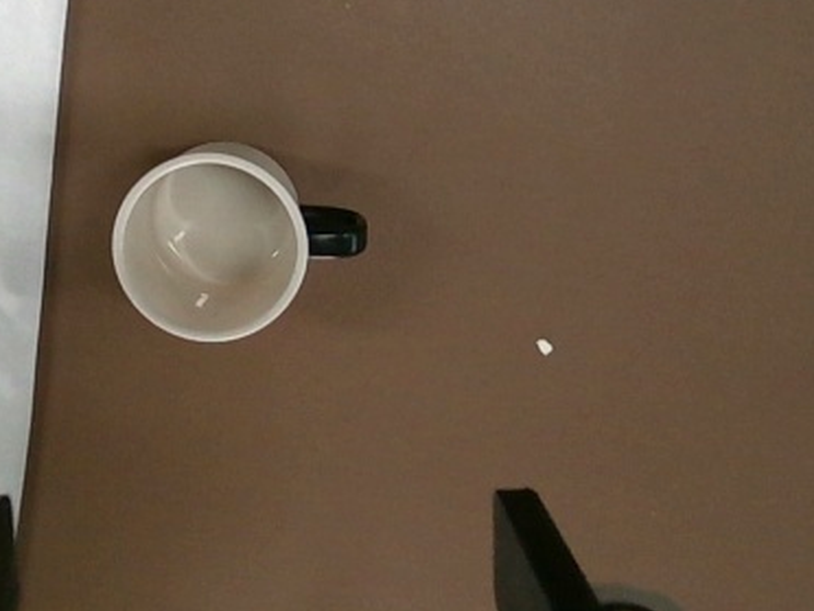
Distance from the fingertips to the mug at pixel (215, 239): 33.7 cm.
